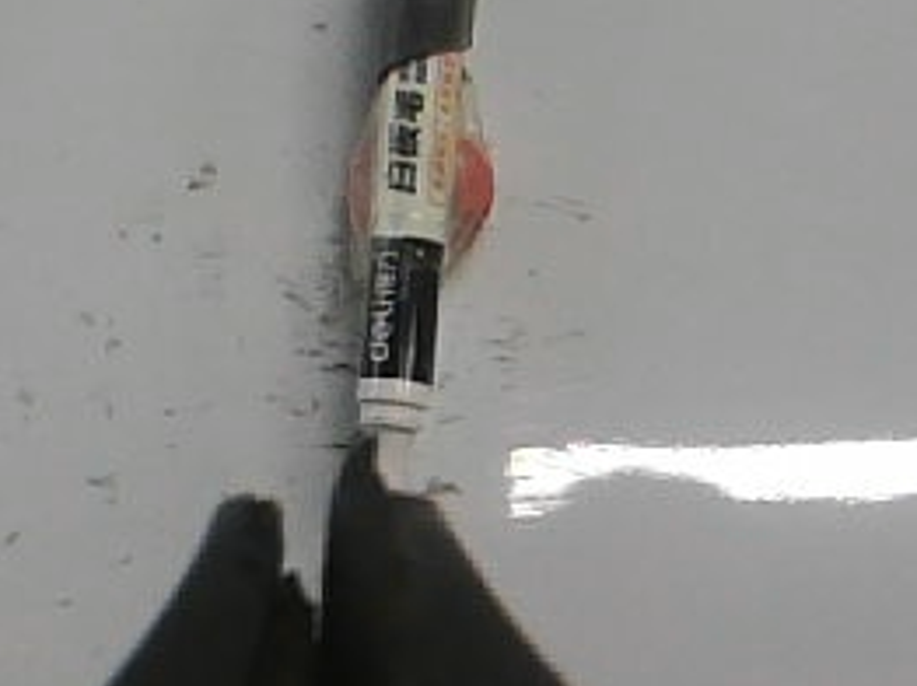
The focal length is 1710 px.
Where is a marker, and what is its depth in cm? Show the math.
Location: (421, 183)
Endpoints: (351, 171), (488, 171)
Span in the image = 488 - 351 = 137 px
Real span ≈ 2.8 cm
Depth = focal length * real span / span in the image = 1710 * 2.8 / 137 = 34.9 cm
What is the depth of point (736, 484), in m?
0.344
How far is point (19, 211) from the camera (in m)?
0.362
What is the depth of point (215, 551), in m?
0.113
